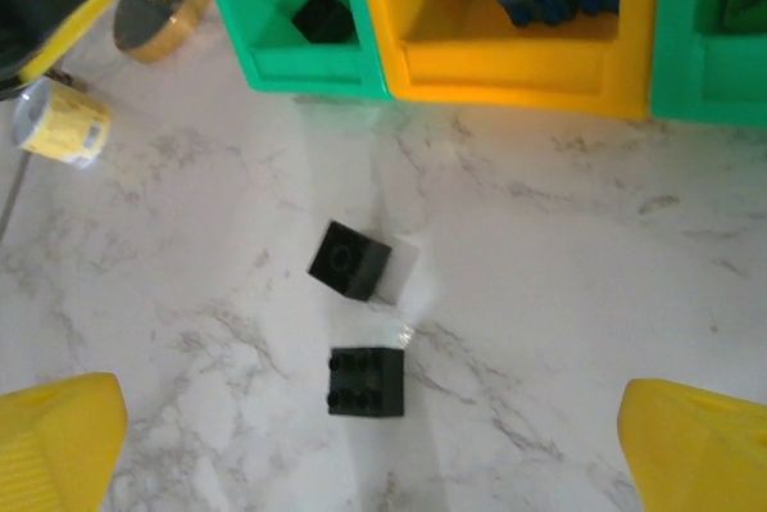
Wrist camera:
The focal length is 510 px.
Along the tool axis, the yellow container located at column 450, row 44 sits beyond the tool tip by 16.4 centimeters.
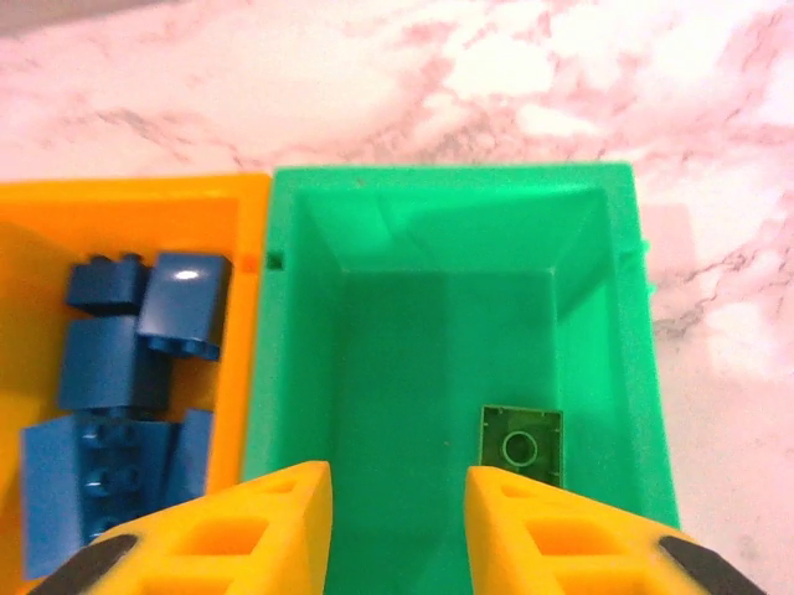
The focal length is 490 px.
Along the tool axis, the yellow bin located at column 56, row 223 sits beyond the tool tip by 11.5 centimeters.
